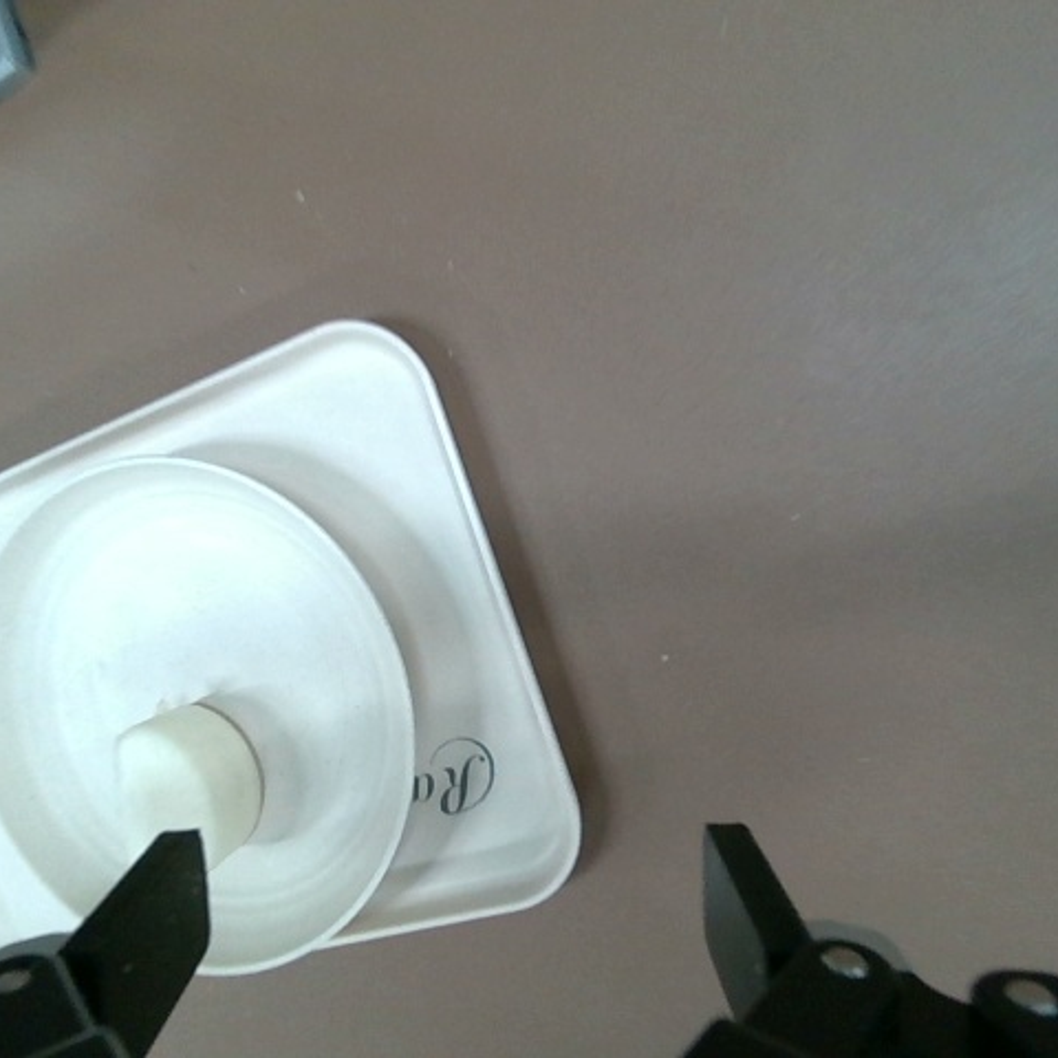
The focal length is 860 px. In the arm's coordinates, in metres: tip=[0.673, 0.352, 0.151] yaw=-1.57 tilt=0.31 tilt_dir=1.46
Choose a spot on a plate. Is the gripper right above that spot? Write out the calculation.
Plate: pixel (166, 585)
Going straight down, the gripper lands at: (600, 671)
Error right in the image ≈ -0.171 m
Error up in the image ≈ 0.025 m
Image right, in the arm's axes = (cos(yaw), sin(yaw)) = (cos(-1.57), sin(-1.57)) = (0.001, -1.000)
Image up, in the arm's axes = (-sin(yaw), cos(yaw)) = (1.000, 0.001)
Move = error right × image right + error up × image up = -0.171 × (0.001, -1.000) + 0.025 × (1.000, 0.001) = (0.025, 0.171) m
Target = tip + move = (0.673, 0.352) + (0.025, 0.171) = (0.698, 0.523) m
Distance to move = √(0.025² + 0.171²) = 0.173 m
Lined up (within 0.02 m)? 0.173 ≥ 0.02, so no
